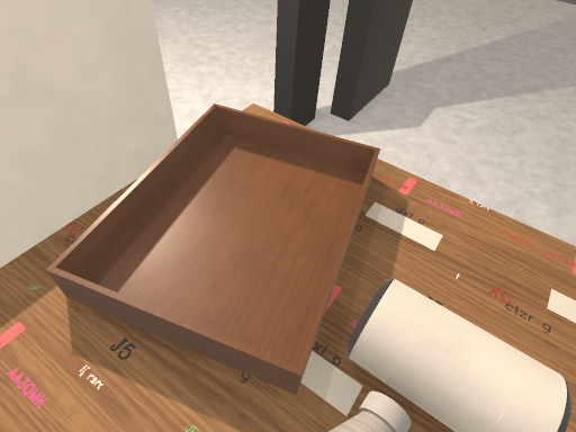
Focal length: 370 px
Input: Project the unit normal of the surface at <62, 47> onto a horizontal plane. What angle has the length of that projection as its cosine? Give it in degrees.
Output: 0°.
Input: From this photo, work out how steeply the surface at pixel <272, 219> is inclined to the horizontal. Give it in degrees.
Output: 0°.
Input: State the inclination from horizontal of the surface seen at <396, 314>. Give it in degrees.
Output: 13°.
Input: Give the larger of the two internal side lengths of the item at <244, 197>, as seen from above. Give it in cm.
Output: 24.7 centimeters.
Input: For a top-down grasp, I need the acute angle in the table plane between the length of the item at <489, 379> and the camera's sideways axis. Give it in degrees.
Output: 36°.
